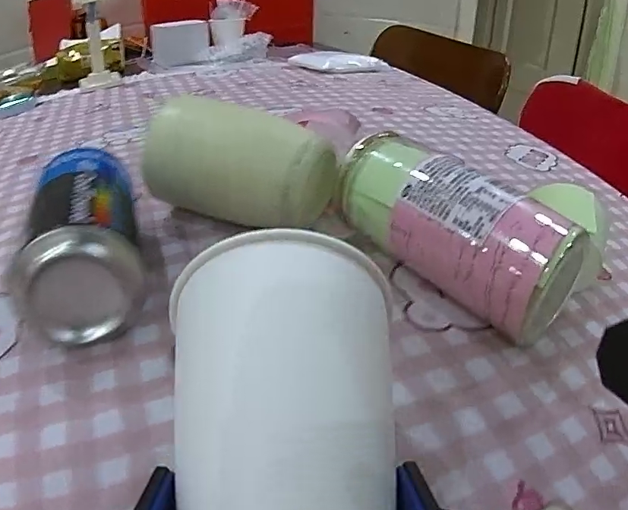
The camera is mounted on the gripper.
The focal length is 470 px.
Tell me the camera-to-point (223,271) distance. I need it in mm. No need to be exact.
126

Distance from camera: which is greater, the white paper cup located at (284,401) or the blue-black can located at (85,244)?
blue-black can

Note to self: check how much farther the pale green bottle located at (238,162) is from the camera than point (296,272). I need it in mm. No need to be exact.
140

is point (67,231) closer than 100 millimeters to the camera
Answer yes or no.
no

